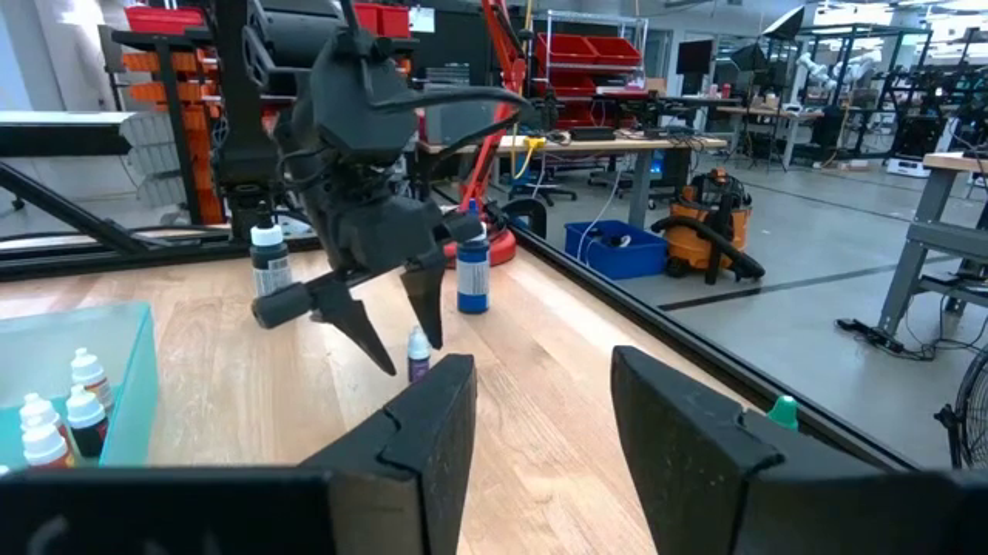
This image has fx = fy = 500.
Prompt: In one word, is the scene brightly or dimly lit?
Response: Brightly

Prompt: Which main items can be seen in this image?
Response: Robot arm, gripper, bottles, bin, wooden table

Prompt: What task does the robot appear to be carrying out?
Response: Picking up or sorting small bottles

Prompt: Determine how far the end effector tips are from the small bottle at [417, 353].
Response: about 29.4 cm

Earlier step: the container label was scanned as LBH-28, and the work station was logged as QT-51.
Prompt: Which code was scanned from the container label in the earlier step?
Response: LBH-28

